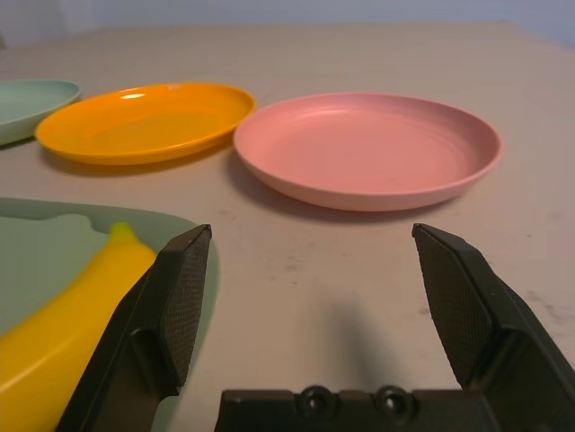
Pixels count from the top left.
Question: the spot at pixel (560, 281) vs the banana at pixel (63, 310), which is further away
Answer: the spot at pixel (560, 281)

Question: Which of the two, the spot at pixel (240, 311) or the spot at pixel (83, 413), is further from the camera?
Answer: the spot at pixel (240, 311)

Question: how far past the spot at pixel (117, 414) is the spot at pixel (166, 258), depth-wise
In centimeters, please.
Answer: 3.0cm

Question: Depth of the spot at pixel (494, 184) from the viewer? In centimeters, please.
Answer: 24.8cm

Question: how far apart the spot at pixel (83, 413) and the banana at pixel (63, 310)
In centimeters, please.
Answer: 8.3cm

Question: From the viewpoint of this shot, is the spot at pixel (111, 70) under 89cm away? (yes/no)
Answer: yes

